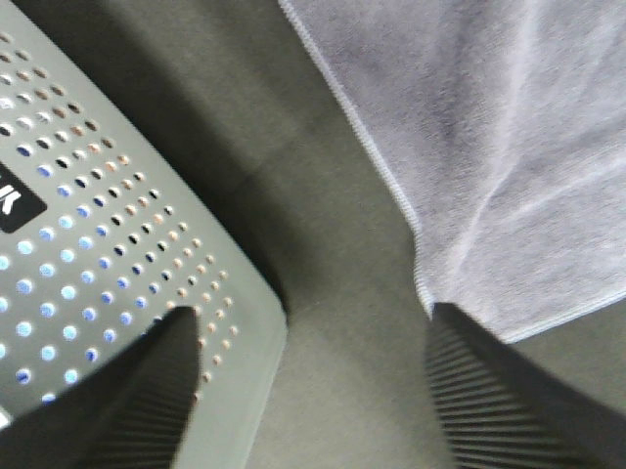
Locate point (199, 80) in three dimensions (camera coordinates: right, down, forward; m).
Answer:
(-0.057, -0.067, 0.245)

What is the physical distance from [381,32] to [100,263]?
0.15 meters

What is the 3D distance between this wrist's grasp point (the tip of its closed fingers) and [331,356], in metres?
0.18

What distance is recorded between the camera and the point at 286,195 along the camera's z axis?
0.26m

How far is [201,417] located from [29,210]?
103 millimetres

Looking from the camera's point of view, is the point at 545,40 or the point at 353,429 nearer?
the point at 545,40

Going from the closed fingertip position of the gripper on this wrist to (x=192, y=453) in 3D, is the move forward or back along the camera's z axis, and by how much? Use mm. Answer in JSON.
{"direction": "forward", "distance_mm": 63}

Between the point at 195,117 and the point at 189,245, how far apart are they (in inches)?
2.74

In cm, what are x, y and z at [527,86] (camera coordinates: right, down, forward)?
(9.3, -5.5, 21.0)

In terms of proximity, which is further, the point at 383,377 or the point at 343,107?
the point at 383,377

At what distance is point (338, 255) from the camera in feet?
0.88

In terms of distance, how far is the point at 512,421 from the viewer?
0.08 meters

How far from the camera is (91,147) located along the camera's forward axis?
0.710 feet

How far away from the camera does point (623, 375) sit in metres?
0.26

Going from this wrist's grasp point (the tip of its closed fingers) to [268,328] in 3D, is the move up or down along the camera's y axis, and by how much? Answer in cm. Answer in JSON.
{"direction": "down", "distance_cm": 3.0}

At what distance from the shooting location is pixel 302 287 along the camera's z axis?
0.924ft

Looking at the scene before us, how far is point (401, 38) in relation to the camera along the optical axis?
0.704 feet

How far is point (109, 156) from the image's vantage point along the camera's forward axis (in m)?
0.22

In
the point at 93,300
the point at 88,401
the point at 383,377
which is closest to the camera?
the point at 88,401

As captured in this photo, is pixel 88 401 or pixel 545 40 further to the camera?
pixel 545 40

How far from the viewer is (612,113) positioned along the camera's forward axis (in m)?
0.21

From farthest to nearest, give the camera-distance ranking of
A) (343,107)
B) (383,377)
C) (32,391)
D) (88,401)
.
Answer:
(383,377)
(343,107)
(32,391)
(88,401)

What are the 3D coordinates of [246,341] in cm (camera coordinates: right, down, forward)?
(-3.1, 6.3, 23.6)

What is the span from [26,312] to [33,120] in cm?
8.3

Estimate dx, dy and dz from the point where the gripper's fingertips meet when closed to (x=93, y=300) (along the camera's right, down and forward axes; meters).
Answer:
(-0.080, 0.000, 0.058)

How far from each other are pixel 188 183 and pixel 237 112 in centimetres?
5.2

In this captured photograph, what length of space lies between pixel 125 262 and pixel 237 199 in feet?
0.27
